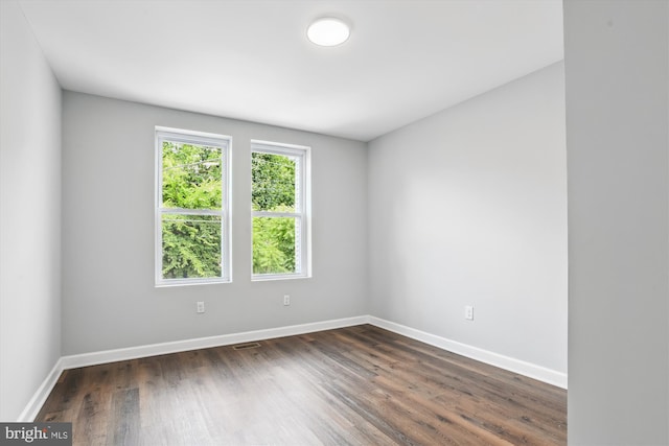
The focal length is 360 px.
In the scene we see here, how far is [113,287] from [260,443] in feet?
7.48

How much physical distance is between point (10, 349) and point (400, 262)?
139 inches

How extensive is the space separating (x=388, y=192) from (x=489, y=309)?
1909mm

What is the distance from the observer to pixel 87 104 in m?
3.36

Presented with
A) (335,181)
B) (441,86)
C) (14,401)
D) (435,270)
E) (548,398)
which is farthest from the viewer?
(335,181)

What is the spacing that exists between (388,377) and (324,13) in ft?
8.90

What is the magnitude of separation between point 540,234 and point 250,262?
2917mm

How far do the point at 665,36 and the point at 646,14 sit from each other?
0.05 metres

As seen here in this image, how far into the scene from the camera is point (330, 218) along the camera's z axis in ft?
15.5

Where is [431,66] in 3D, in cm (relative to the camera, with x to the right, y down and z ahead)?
(77, -124, 287)

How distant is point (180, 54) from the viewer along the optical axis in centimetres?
266

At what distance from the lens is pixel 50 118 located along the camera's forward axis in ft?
9.36

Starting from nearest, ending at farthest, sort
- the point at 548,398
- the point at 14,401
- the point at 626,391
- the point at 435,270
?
the point at 626,391, the point at 14,401, the point at 548,398, the point at 435,270

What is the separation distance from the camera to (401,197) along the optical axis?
4387 millimetres

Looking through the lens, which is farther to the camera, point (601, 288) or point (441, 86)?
point (441, 86)

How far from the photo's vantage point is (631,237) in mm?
562

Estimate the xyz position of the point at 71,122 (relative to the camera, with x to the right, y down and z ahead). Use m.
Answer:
(-2.40, -0.92, 3.30)

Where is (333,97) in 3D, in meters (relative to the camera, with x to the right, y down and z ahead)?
(-0.01, -1.21, 3.49)

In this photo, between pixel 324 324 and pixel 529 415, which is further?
pixel 324 324

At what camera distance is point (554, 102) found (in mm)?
2822

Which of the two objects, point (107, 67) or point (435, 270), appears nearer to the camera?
point (107, 67)

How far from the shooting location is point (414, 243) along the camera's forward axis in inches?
165

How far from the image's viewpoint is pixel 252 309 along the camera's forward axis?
4117mm
